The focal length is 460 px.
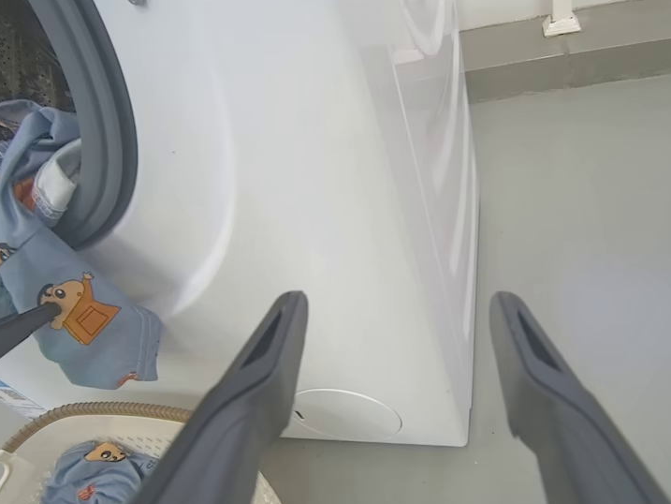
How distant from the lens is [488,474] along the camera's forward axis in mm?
417

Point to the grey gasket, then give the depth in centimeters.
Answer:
(102, 99), 25.3 centimeters

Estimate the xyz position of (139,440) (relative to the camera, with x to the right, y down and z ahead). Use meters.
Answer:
(-0.189, 0.184, 0.473)

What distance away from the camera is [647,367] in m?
0.433

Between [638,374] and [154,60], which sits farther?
[638,374]

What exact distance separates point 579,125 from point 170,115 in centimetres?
74.0

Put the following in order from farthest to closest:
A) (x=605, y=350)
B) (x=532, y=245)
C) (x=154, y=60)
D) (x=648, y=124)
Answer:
(x=648, y=124) → (x=532, y=245) → (x=605, y=350) → (x=154, y=60)

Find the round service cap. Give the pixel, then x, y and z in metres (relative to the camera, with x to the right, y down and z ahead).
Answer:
(347, 415), at (0.012, 0.145, 0.414)

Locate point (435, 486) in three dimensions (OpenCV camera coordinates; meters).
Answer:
(0.094, 0.218, 0.427)

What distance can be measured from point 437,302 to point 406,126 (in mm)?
123

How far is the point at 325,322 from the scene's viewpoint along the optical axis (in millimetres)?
321

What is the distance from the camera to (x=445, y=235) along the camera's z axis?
13.78 inches

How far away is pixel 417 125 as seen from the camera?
0.900 ft

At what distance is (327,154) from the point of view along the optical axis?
221 mm

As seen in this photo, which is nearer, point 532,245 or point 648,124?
point 532,245

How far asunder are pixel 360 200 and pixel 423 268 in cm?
6.7

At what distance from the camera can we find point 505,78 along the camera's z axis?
851 mm

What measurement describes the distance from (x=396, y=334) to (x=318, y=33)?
201 millimetres

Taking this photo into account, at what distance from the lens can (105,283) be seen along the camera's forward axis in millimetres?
336
